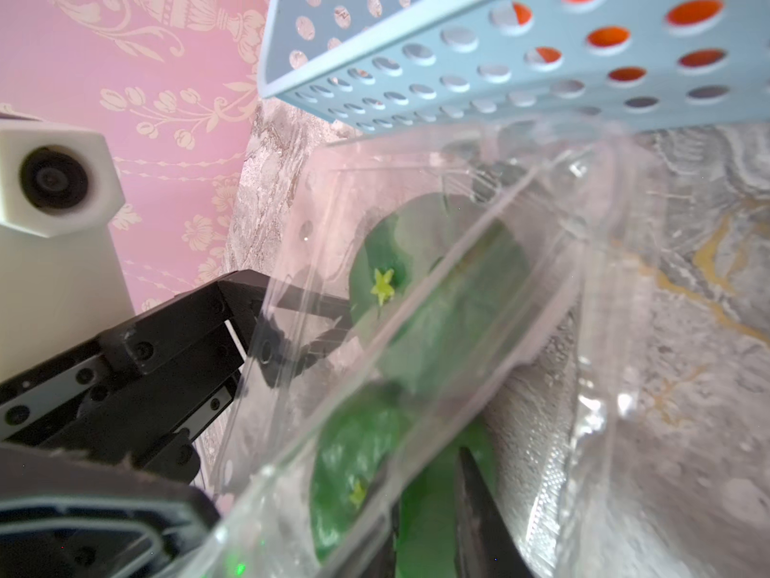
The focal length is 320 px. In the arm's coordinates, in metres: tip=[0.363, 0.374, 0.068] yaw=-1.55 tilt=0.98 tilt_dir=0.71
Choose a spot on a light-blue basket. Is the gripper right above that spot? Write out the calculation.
Light-blue basket: at (379, 65)
Spot straight below the gripper: (512, 441)
Gap right in the picture: about -0.010 m
Gap up in the picture: about 0.130 m
Picture right, in the arm's axes = (cos(yaw), sin(yaw)) = (cos(-1.55), sin(-1.55)) = (0.021, -1.000)
Picture up, in the arm's axes = (-sin(yaw), cos(yaw)) = (1.000, 0.021)
Move = gap right * picture right + gap up * picture up = -0.010 * (0.021, -1.000) + 0.130 * (1.000, 0.021) = (0.130, 0.013) m
New position = tip + move = (0.363, 0.374) + (0.130, 0.013) = (0.493, 0.387) m
Distance to move = sqrt(0.130^2 + 0.013^2) = 0.131 m
Lined up (within 0.02 m)? 0.131 >= 0.02, so no
